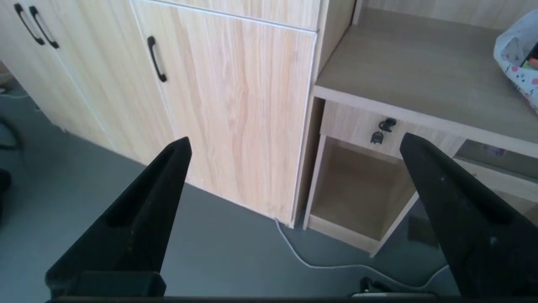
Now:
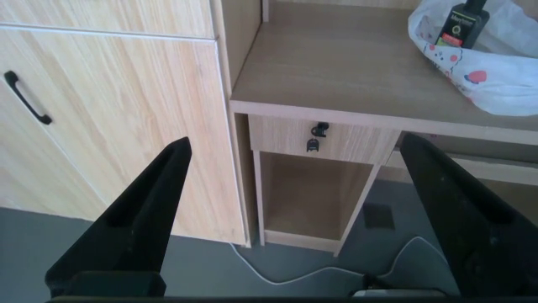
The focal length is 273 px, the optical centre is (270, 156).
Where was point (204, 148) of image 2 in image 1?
[280, 124]
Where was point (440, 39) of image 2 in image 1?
[526, 62]
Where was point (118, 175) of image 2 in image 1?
[201, 134]
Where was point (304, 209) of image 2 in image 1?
[351, 206]
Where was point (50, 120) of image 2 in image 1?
[165, 79]
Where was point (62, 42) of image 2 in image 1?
[196, 19]
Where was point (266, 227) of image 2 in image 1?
[312, 212]
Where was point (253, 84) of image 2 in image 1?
[335, 76]
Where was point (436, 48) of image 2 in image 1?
[519, 70]
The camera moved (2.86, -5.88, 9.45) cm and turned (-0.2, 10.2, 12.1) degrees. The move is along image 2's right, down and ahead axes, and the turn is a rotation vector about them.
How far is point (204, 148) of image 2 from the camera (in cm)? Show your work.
Match in image 1: (280, 124)
Lens distortion: small
Without the rotation = (280, 124) rotated by (0.2, -10.2, -12.1) degrees = (224, 126)
Shift in y = 126 - 148 = -22 px
Pixels from centre = 126 - 156 = -30 px
Depth = (focal length * move down - pixels from centre * move ahead) / shift = (273 * (-5.88) - (-30) * 9.45) / (-22) = (-1605.24 - (-283.5)) / (-22) = -1321.74 / (-22) = 60.1 cm
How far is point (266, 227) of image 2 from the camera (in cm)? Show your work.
Match in image 1: (312, 212)
Lens distortion: small
Without the rotation = (312, 212) rotated by (0.2, -10.2, -12.1) degrees = (274, 205)
Shift in y = 205 - 227 = -22 px
Pixels from centre = 205 - 156 = 49 px
Depth = (focal length * move down - pixels from centre * move ahead) / shift = (273 * (-5.88) - 49 * 9.45) / (-22) = (-1605.24 - 463.05) / (-22) = -2068.29 / (-22) = 94.0 cm
